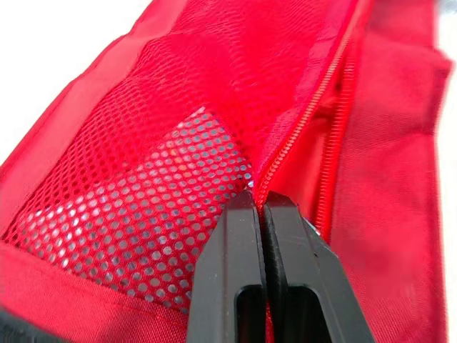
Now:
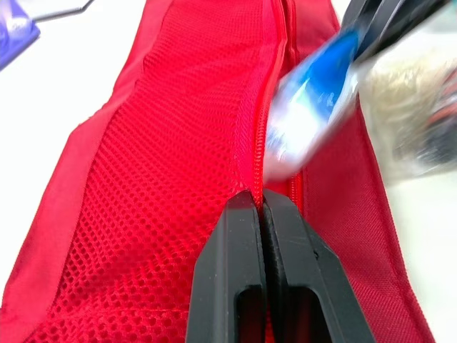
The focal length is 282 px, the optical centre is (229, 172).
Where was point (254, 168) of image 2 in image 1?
moved
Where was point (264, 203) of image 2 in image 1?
on the gripper
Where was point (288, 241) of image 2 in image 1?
on the gripper
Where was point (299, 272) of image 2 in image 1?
on the gripper
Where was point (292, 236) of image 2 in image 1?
on the gripper
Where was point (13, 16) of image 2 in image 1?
out of view
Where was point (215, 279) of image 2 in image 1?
on the gripper
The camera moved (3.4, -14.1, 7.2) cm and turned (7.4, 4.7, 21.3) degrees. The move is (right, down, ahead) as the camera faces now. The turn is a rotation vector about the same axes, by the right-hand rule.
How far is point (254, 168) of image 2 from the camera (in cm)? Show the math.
Same point in image 1: it moved, so can't triangulate
Depth by eye ≈ 10.0 cm
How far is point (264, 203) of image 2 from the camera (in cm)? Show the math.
Same point in image 1: it moves with the camera, so can't triangulate
Depth by eye ≈ 8.2 cm
